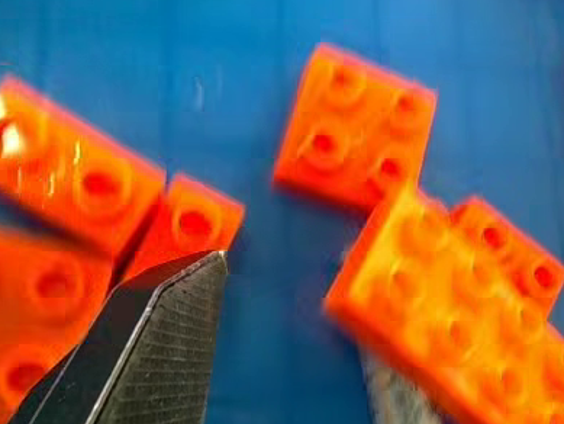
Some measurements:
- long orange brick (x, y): <503, 368>
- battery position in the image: battery not visible
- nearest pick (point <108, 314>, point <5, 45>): point <108, 314>
